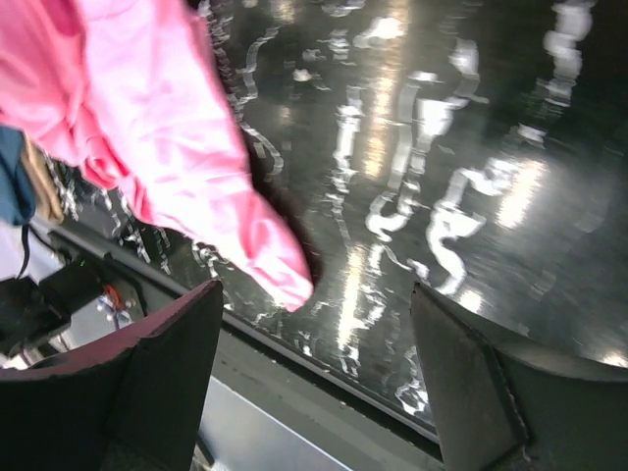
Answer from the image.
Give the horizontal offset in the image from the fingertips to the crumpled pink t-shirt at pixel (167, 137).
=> 107 mm left or so.
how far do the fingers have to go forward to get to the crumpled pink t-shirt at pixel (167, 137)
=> 155 mm along the approach axis.
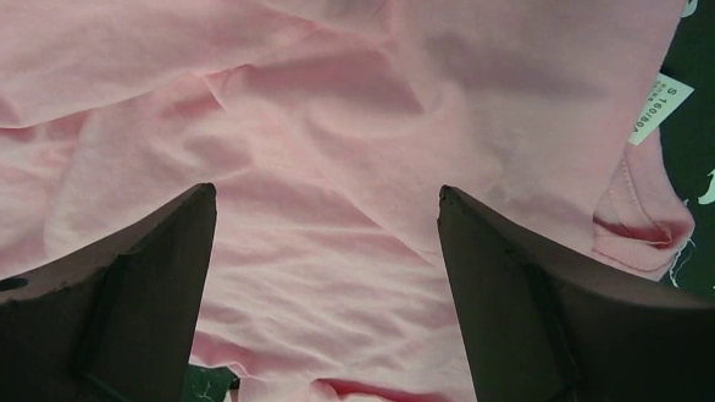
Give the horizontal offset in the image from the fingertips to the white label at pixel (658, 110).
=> 136 mm right or so.
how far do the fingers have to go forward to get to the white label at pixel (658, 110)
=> 49 mm along the approach axis.
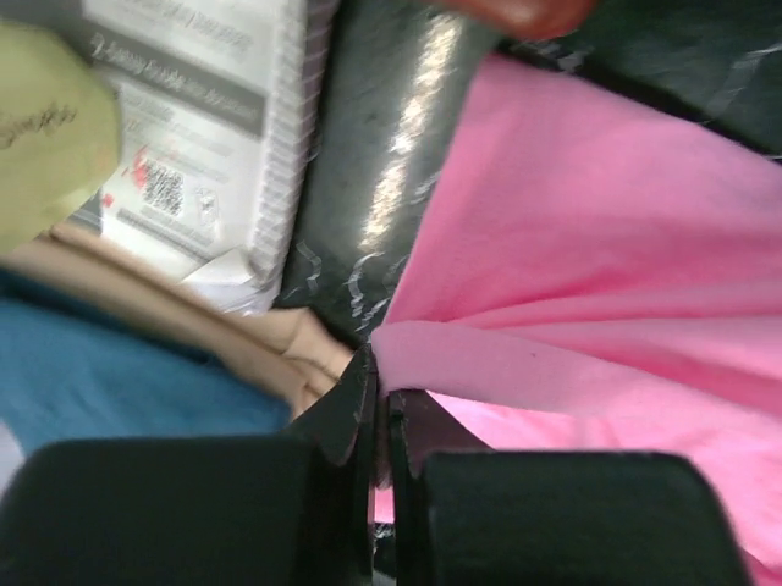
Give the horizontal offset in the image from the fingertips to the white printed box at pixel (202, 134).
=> 77 mm left or so.
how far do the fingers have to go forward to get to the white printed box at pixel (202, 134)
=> 95 mm along the approach axis.
